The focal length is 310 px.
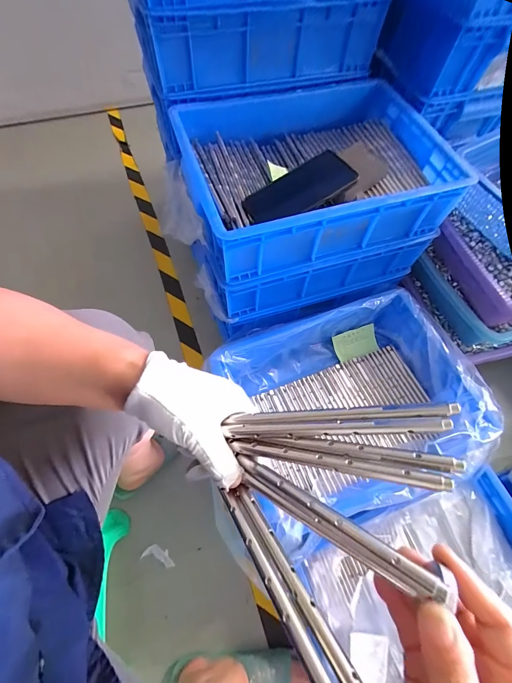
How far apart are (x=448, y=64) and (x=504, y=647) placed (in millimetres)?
741

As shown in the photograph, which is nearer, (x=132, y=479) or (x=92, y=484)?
(x=92, y=484)

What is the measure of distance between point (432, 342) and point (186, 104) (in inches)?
23.61

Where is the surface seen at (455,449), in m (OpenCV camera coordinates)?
(0.312, 0.169, 0.484)

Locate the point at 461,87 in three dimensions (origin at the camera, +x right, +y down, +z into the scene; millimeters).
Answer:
(366, -452, 551)

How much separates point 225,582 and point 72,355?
1.854 ft

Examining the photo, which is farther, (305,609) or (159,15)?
(159,15)

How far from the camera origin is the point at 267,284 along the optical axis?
51.1 cm

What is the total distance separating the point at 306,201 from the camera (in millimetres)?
510

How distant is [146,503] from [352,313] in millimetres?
565

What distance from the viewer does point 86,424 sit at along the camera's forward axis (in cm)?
31.0

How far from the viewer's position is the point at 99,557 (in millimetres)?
334

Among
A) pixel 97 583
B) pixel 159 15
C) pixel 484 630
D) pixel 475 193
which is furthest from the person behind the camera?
pixel 475 193

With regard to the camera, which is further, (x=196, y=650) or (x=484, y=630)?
(x=196, y=650)

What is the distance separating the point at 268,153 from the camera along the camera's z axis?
545 millimetres

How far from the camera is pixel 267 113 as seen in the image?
1.908 ft

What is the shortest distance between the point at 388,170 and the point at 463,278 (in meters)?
0.307

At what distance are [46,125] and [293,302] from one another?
1.315 m

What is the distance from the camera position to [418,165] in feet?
1.750

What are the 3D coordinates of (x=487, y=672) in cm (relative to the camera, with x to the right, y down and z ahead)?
(11.6, 16.6, 15.5)

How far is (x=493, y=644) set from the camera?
0.515 feet

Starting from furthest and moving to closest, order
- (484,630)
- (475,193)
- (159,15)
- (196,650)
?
(475,193), (196,650), (159,15), (484,630)

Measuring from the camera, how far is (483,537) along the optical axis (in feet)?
1.768
